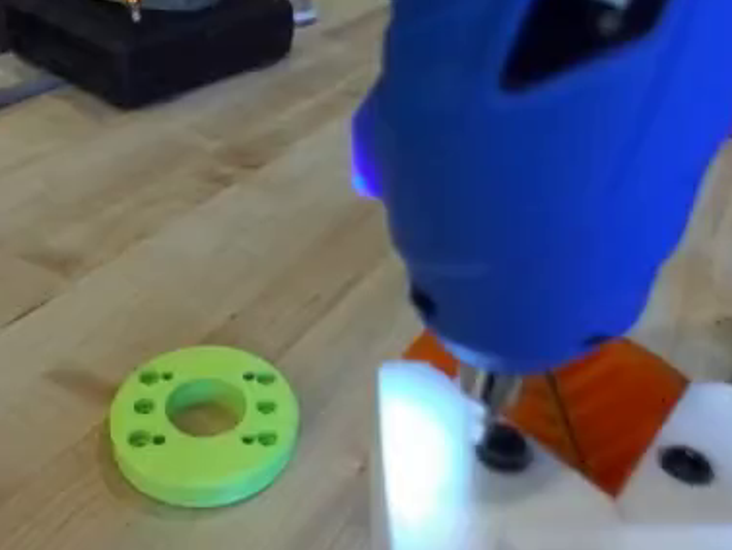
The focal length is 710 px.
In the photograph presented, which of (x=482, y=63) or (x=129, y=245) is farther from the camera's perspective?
(x=129, y=245)

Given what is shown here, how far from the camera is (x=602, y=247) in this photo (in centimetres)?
8.8

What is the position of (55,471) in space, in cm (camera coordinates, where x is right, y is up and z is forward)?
(-14.3, -9.0, 32.0)

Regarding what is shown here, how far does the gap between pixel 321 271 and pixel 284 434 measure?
6.17 inches

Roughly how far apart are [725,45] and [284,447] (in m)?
0.282

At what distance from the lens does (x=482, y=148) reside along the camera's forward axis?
83 mm

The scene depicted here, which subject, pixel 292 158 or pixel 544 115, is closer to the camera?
pixel 544 115

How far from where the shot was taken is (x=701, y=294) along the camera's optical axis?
1.663 feet

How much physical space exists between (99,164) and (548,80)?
0.516 meters

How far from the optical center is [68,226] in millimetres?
471

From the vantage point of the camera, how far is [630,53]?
76mm

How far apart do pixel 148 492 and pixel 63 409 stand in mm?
72

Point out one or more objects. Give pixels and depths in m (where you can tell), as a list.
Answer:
- screw (505, 446)
- white holder (430, 482)
- lime-green disc (200, 426): 0.348 m
- blue screwdriver (585, 111): 0.078 m

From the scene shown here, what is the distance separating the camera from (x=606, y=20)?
7.5cm

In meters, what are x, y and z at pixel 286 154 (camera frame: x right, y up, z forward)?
(-0.067, 0.101, 0.591)

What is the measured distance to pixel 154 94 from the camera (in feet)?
2.038

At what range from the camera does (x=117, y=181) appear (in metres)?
0.521

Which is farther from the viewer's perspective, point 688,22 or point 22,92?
point 22,92
